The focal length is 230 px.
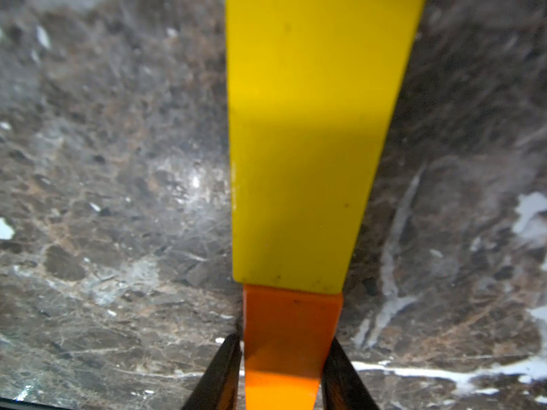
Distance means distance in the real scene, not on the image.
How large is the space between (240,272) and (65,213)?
6.4cm

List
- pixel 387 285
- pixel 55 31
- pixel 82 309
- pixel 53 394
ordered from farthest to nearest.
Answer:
pixel 53 394 > pixel 82 309 > pixel 387 285 > pixel 55 31

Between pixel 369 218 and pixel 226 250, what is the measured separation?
0.046 metres

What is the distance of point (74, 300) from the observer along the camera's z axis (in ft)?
0.325

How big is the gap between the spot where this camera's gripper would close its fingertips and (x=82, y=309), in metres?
0.087

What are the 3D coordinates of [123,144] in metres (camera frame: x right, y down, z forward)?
(-0.041, -0.015, 0.064)

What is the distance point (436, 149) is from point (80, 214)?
10.7cm

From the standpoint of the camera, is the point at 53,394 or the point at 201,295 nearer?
the point at 201,295

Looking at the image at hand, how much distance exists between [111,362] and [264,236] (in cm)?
12.6

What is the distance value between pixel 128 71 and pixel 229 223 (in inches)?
1.72

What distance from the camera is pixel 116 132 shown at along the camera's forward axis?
63 millimetres

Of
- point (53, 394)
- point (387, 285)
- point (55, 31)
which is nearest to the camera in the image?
point (55, 31)

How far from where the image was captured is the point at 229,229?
73 millimetres

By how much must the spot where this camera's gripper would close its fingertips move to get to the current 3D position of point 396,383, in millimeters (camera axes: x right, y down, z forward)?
(53, 24, 8)

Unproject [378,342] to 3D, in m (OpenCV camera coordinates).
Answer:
(0.042, 0.052, 0.091)

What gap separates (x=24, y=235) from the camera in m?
0.084

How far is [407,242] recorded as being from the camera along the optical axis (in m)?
0.068

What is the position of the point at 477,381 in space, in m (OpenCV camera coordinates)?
(0.088, 0.071, 0.095)

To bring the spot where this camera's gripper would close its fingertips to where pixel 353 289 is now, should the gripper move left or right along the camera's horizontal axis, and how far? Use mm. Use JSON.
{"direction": "right", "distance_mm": 25}

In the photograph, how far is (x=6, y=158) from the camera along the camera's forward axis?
0.231 ft

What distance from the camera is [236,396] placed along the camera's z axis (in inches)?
3.36

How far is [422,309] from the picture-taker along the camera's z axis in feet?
0.262

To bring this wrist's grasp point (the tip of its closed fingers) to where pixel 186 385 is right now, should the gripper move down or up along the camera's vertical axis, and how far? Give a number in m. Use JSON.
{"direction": "down", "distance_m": 0.038}

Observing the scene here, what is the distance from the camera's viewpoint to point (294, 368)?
3.11 inches

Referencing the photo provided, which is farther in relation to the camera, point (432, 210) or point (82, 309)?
point (82, 309)

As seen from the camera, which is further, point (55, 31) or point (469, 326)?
point (469, 326)
